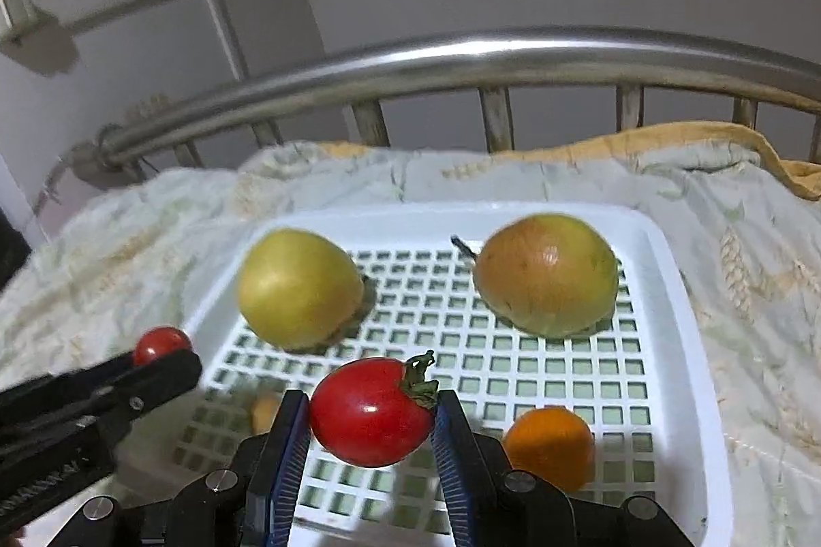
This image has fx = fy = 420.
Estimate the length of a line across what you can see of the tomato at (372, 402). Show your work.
Actual size: about 3.1 cm
Endpoints: (368, 358), (380, 466)
Size in the image = sqrt((380 - 368)^2 + (466 - 358)^2) = 109 px
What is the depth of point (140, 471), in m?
0.190
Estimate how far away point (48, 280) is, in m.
0.384
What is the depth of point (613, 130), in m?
1.151
